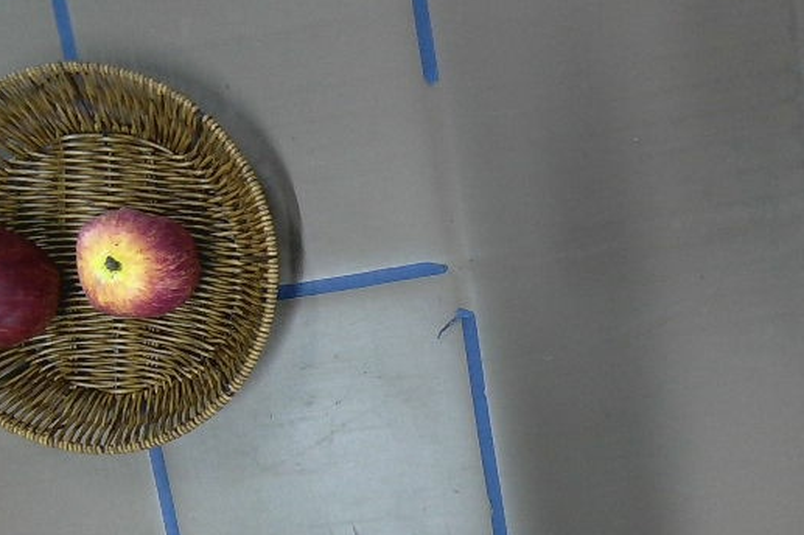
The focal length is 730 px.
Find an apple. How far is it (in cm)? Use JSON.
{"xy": [136, 255], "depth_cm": 44.2}
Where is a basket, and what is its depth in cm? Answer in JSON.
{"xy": [59, 145], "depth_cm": 48.2}
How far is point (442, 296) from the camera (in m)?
0.495
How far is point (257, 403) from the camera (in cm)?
51.3
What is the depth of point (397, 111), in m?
0.476
